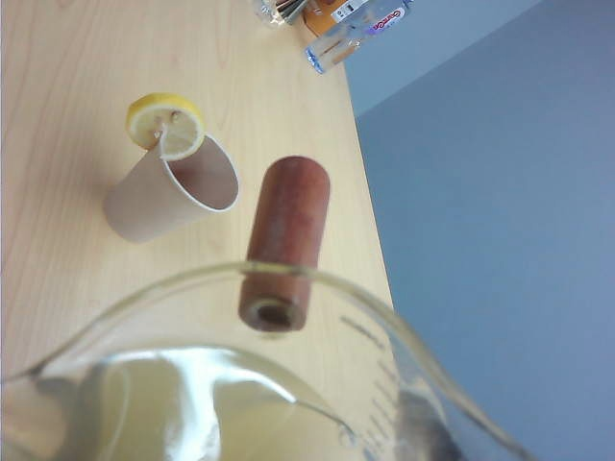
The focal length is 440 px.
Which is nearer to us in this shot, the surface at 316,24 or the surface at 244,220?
the surface at 244,220
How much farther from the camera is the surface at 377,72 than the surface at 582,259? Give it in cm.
88.8 cm
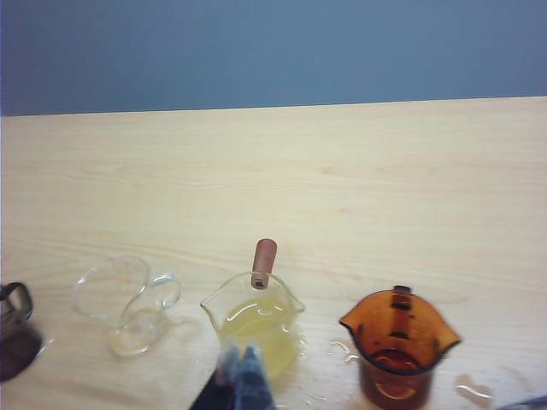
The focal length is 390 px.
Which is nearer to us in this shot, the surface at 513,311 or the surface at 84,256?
the surface at 513,311
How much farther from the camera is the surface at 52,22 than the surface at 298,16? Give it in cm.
9.0 cm
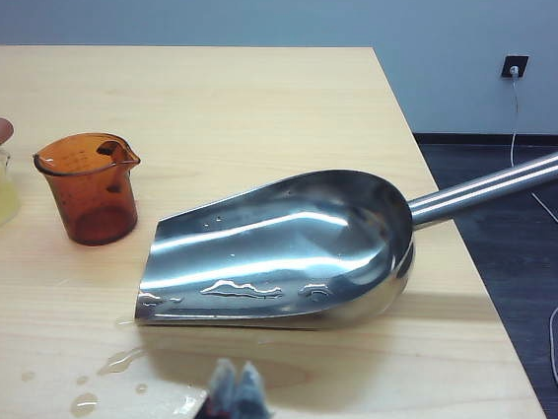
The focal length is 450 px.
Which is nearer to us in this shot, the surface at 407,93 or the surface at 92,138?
the surface at 92,138
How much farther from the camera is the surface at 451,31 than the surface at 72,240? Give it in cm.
146.3 cm
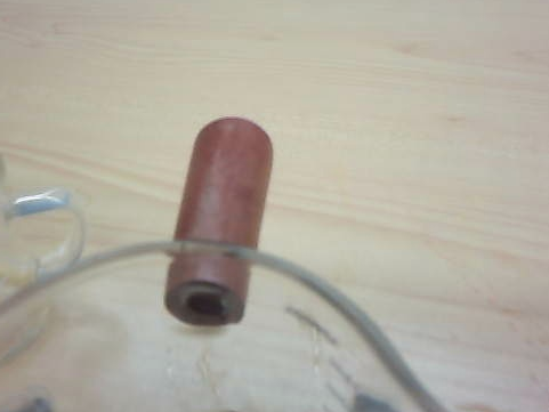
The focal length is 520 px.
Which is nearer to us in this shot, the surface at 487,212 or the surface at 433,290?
the surface at 433,290
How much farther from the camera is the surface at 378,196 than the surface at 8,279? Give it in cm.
3.3 cm
